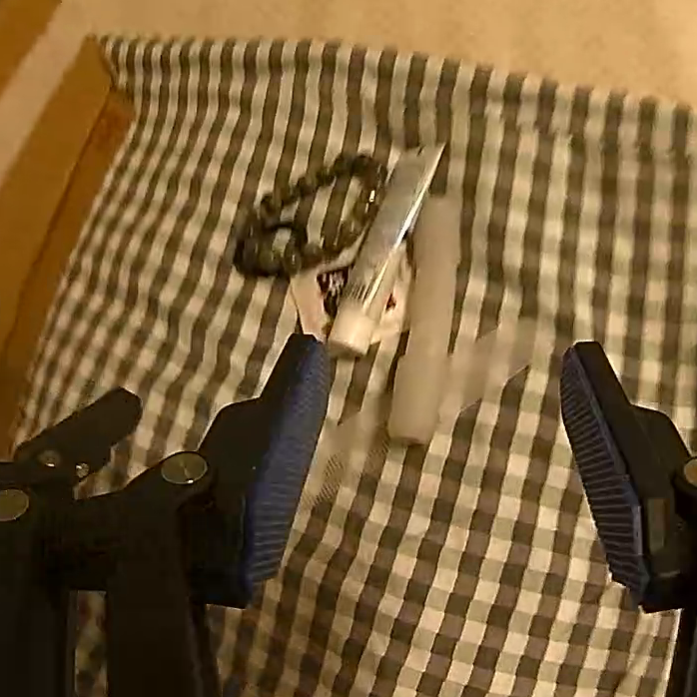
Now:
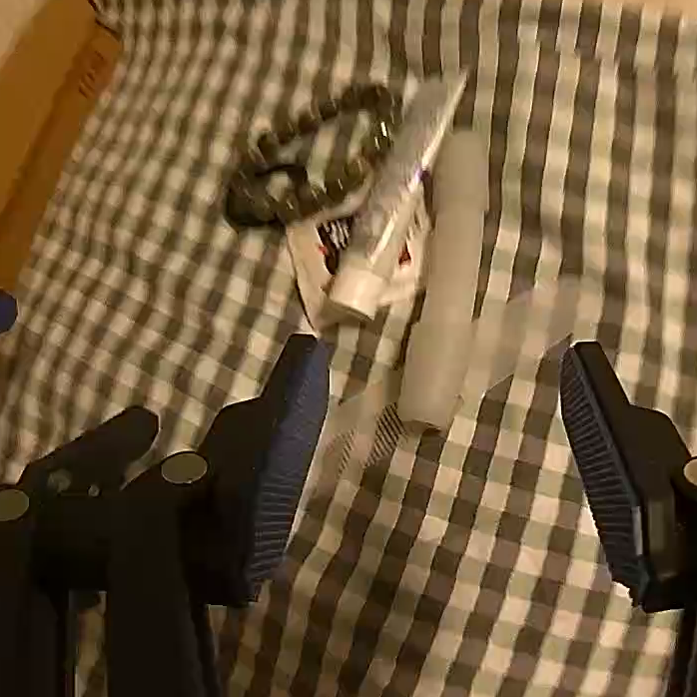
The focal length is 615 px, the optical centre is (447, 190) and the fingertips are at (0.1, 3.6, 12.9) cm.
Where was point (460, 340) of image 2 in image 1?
[438, 370]
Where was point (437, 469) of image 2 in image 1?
[420, 476]
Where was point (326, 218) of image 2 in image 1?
[324, 269]
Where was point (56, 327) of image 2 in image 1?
[85, 361]
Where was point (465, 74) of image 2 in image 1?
[441, 147]
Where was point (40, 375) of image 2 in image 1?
[71, 404]
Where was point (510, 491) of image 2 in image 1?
[480, 493]
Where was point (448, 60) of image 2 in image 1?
[426, 134]
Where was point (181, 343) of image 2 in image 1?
[201, 375]
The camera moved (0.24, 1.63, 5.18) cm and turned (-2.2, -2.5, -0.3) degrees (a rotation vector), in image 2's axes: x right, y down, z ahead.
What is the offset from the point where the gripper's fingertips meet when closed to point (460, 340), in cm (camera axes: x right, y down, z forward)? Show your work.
Match in image 1: (438, 370)
Lens distortion: small
Corrected for the turn = (438, 370) rotated by (2.2, 2.5, 0.3) degrees = (464, 345)
Shift in y = 345 - 340 = 5 px, too small to triangulate
Depth by eye: about 22.7 cm
Right of the camera: about 0.5 cm
Down from the camera: about 5.7 cm
Offset = (right, down, depth) - fingertips = (0.5, 5.7, 22.7) - (0.1, 3.6, 12.9) = (0.4, 2.1, 9.8) cm
Between the fingers? no
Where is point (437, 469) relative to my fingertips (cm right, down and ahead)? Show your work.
Match in image 1: (420, 476)
Lens distortion: too large to triangulate
Depth by eye: about 21.1 cm
Right of the camera: about -0.4 cm
Down from the camera: about 10.4 cm
Offset = (right, down, depth) - fingertips = (-0.4, 10.4, 21.1) - (0.1, 3.6, 12.9) = (-0.5, 6.8, 8.2) cm
Between the fingers? no
